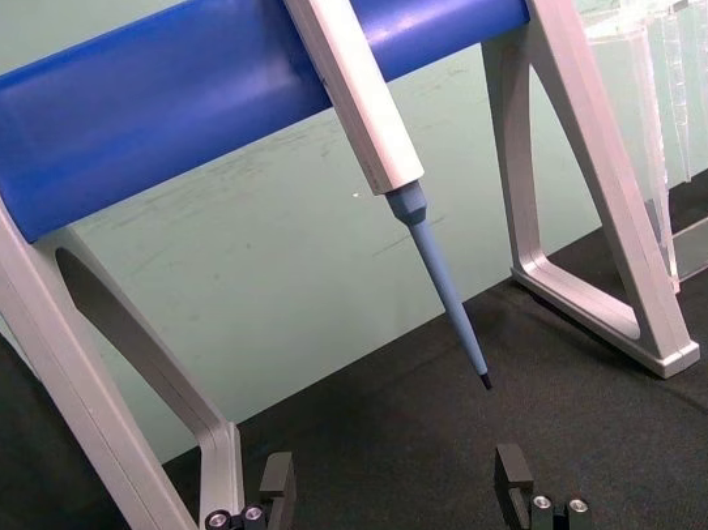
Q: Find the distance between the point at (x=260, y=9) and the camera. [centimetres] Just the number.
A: 23.2
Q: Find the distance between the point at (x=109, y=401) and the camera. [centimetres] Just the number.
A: 23.8
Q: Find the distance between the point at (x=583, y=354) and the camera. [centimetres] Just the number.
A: 33.3
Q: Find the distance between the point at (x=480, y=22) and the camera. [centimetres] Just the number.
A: 25.2
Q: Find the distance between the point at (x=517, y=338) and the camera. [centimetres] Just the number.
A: 37.3
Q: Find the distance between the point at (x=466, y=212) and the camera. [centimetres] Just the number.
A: 75.9
